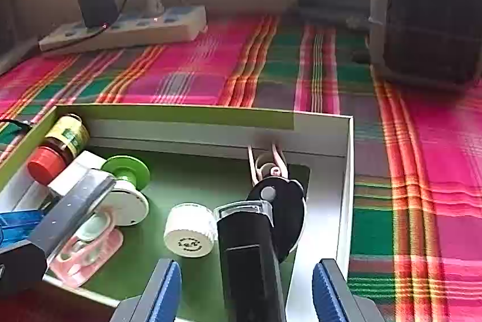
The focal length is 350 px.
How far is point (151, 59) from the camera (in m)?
0.397
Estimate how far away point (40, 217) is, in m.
0.207
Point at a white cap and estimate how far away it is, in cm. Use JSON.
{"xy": [189, 234], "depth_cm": 18.1}
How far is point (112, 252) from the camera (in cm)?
20.0
